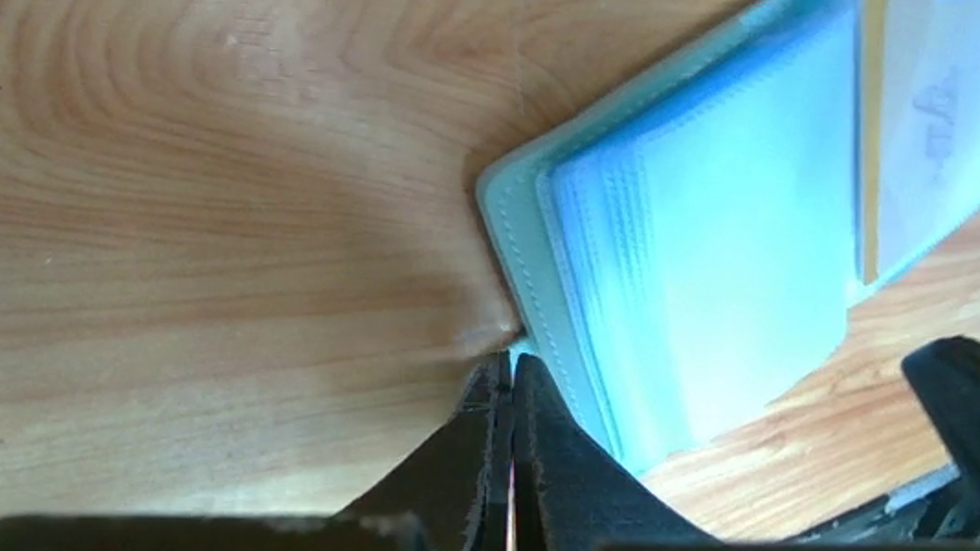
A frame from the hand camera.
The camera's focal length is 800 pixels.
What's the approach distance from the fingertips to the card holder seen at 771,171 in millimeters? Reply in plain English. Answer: The approach-axis offset between the TCP and the card holder seen at 771,171 is 37 mm.
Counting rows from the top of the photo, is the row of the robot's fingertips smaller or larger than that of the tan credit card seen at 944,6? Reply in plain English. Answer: The row number is larger for the robot's fingertips.
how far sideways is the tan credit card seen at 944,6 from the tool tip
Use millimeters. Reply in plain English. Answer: With respect to the gripper tips, the lateral displacement of the tan credit card seen at 944,6 is 93 mm to the right.
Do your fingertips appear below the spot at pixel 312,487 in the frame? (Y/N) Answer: N.
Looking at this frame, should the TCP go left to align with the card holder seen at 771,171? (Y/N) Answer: N
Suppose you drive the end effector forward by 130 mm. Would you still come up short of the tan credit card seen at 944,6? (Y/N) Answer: N
